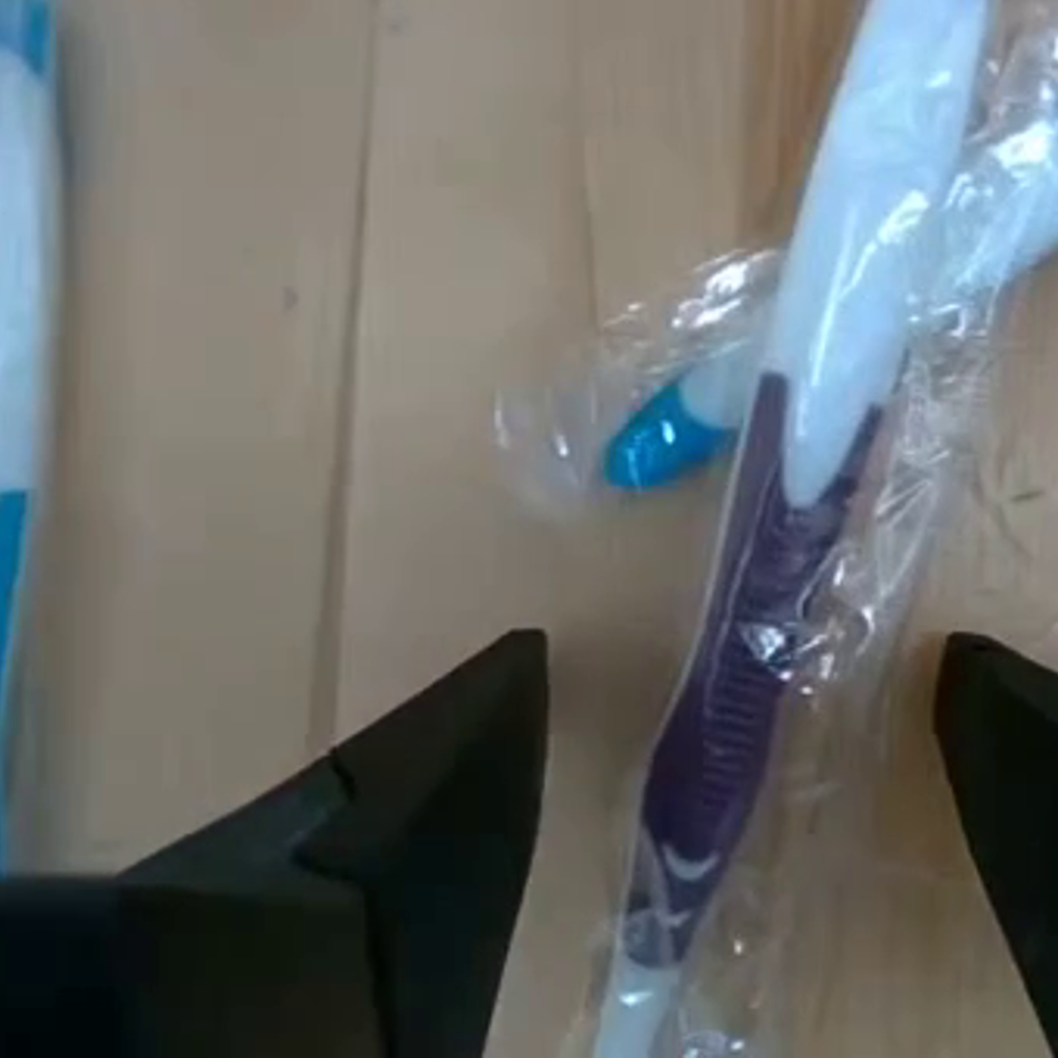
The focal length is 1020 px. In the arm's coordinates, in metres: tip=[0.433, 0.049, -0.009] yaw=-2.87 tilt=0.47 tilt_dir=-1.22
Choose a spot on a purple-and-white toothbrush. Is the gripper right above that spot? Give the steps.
Purple-and-white toothbrush: at (770, 530)
Where the gripper would land: (752, 674)
Offset right in the picture ≈ 0.001 m
Offset up in the picture ≈ 0.014 m
Picture right, in the arm's axes = (cos(yaw), sin(yaw)) = (cos(-2.87), sin(-2.87)) = (-0.963, -0.268)
Picture up, in the arm's axes = (-sin(yaw), cos(yaw)) = (0.268, -0.963)
Move = offset right · picture right + offset up · picture up = 0.001 · (-0.963, -0.268) + 0.014 · (0.268, -0.963) = (0.003, -0.014) m
New position = tip + move = (0.433, 0.049) + (0.003, -0.014) = (0.436, 0.035) m
Length of the move = √(0.003² + (-0.014)²) = 0.014 m
Lined up (within 0.02 m)? 0.014 < 0.02, so yes
